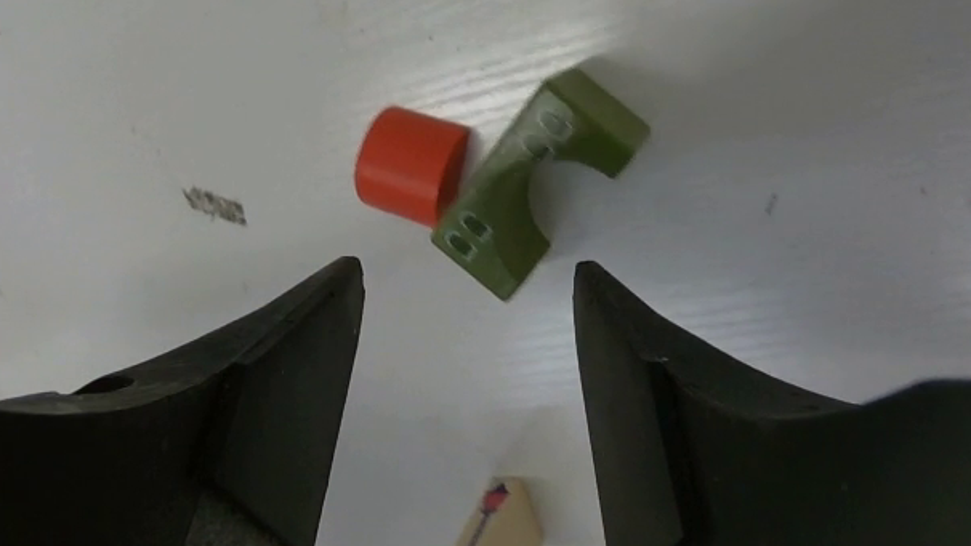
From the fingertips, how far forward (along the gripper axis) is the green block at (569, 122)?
1.3 in
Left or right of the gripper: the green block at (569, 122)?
Right
